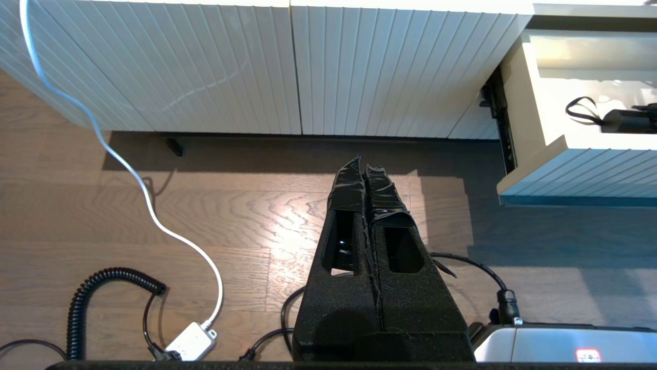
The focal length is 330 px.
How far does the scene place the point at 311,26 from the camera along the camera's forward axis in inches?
17.06

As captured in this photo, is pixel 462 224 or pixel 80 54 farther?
pixel 462 224

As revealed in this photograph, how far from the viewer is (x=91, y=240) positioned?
0.74m

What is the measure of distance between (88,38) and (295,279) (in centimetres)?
54.2

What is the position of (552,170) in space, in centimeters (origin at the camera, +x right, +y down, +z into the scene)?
(27.9, -2.4, 41.4)

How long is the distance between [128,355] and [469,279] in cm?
72.1

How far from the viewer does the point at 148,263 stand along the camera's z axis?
72.1 centimetres

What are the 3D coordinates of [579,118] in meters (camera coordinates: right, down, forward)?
(0.384, -0.109, 0.507)

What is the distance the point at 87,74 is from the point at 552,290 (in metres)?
0.96

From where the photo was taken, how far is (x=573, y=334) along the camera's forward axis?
0.45m

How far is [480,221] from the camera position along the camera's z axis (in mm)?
765

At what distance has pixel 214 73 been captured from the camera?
1.692 feet

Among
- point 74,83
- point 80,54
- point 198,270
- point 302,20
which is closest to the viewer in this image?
point 302,20

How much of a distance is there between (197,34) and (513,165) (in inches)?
18.76

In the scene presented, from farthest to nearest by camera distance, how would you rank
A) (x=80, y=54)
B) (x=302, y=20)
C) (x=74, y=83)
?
(x=74, y=83) → (x=80, y=54) → (x=302, y=20)

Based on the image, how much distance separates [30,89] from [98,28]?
0.24m

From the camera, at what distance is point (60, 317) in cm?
68.7

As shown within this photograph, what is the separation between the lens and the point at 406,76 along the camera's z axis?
52.2 centimetres

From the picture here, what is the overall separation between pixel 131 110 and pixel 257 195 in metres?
0.30

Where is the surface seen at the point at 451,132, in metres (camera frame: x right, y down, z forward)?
(0.251, -0.117, 0.676)

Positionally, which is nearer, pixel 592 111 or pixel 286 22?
pixel 286 22

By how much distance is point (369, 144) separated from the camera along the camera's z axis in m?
0.83

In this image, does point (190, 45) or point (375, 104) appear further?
point (375, 104)
